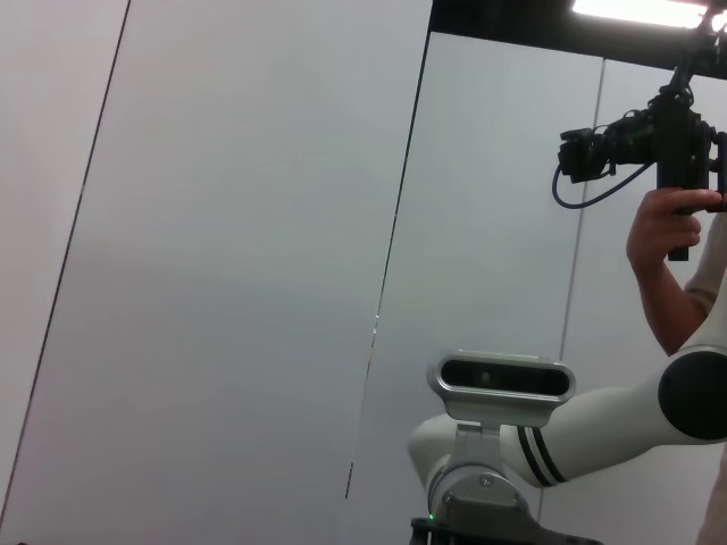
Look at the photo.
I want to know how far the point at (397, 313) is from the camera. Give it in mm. 1318 mm
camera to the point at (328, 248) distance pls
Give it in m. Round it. 0.87 m
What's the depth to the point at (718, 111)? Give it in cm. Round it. 141 cm
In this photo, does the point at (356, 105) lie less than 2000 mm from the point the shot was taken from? yes
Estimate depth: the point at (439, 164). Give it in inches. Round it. 54 in
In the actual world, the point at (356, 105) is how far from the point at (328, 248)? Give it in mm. 194 mm
